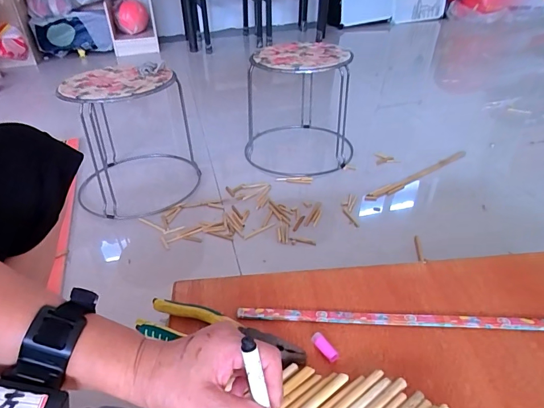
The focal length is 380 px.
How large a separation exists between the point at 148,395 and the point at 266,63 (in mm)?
950

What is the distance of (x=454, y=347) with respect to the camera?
41.7 cm

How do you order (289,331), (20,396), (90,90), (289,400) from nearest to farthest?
1. (20,396)
2. (289,400)
3. (289,331)
4. (90,90)

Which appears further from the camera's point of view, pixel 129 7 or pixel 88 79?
pixel 129 7

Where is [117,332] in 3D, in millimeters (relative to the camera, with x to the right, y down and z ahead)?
(-126, 105, 306)

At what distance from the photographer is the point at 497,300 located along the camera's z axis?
0.46 metres

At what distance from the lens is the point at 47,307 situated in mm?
288

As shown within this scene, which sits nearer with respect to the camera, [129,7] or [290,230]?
[290,230]

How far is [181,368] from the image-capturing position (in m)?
0.28

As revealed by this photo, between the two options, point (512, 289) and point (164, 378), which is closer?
point (164, 378)

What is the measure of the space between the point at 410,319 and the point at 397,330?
2.3 centimetres

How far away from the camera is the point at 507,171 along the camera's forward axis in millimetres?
1808

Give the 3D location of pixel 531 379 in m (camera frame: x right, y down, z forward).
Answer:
(0.255, 0.173, 0.391)

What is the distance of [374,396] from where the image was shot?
1.174ft

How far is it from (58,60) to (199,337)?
2690 millimetres

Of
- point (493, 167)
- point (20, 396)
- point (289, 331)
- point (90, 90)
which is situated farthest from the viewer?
point (493, 167)

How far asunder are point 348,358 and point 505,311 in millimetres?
194

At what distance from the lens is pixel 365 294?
0.47 metres

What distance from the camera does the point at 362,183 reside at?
1.20 meters

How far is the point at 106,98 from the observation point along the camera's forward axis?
0.87 m

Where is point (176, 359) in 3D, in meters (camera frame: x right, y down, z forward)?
(-0.074, 0.119, 0.290)

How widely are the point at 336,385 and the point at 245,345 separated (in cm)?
13.4
